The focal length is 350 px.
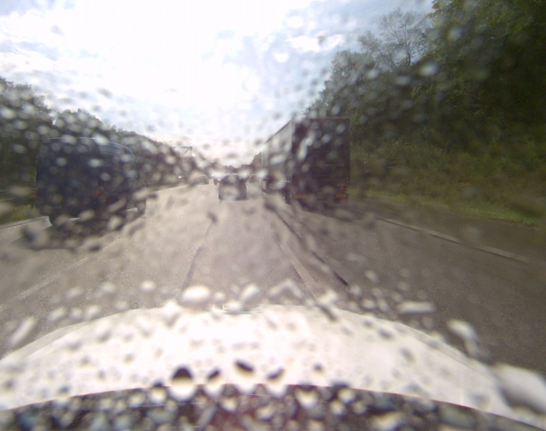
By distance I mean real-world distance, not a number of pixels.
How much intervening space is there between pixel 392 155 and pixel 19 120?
60.7 metres

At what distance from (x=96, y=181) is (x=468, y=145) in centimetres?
2226

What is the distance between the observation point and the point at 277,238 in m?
8.36

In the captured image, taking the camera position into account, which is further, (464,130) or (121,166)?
(464,130)

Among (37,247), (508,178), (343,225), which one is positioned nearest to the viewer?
(37,247)

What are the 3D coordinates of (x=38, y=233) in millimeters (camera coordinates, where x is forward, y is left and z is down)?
(8584, 6157, 484)

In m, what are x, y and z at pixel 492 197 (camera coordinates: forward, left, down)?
(16.72, -9.32, -0.87)

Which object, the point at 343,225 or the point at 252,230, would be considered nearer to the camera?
the point at 252,230

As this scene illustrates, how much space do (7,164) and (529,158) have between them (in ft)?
210

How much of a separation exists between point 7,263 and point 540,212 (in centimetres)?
1592

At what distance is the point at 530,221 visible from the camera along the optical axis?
1107 cm

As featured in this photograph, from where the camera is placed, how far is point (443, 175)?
2133 cm

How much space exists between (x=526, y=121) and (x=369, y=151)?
11.5 metres

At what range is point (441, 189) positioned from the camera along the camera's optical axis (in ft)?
67.0

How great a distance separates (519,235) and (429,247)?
3062mm

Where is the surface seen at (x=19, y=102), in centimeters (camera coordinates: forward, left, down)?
(4869, 3992, -1722)

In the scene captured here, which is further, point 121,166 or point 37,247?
point 121,166

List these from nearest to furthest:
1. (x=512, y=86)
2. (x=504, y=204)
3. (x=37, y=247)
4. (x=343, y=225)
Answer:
(x=37, y=247) < (x=343, y=225) < (x=504, y=204) < (x=512, y=86)

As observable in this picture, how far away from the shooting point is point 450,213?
14700 mm

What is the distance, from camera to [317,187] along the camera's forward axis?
1563 centimetres

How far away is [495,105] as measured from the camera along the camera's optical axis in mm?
22732

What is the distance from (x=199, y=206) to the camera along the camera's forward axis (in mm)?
15948

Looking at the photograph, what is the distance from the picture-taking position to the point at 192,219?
11.7 metres
